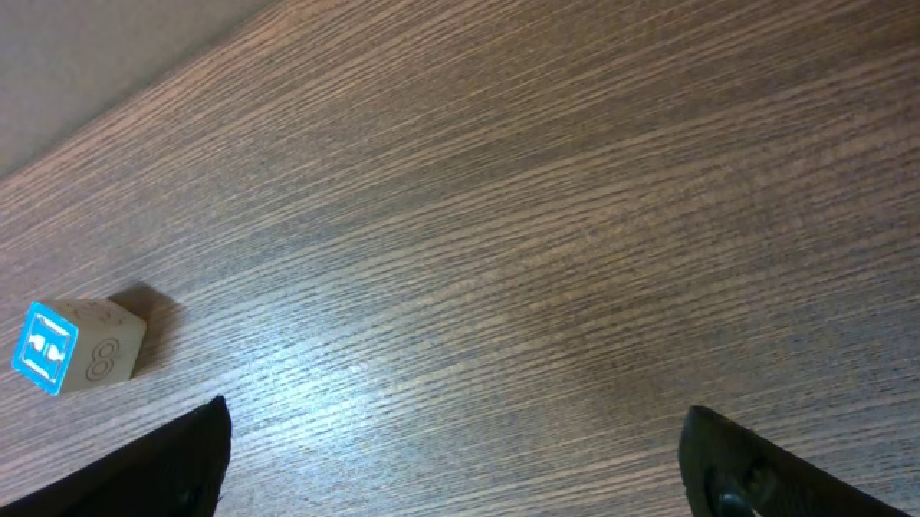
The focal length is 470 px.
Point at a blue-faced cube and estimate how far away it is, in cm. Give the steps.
Pixel: (79, 345)
Opposite edges: (79, 299), (79, 389)
Size in the image = 389 - 299 = 90 px
Physical size ≈ 3.6 cm
Distance from the camera = focal length · physical size / size in the image = 470 · 3.6 / 90 = 18.8 cm
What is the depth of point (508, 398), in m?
0.160
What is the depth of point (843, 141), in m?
0.138
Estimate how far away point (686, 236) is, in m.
0.149
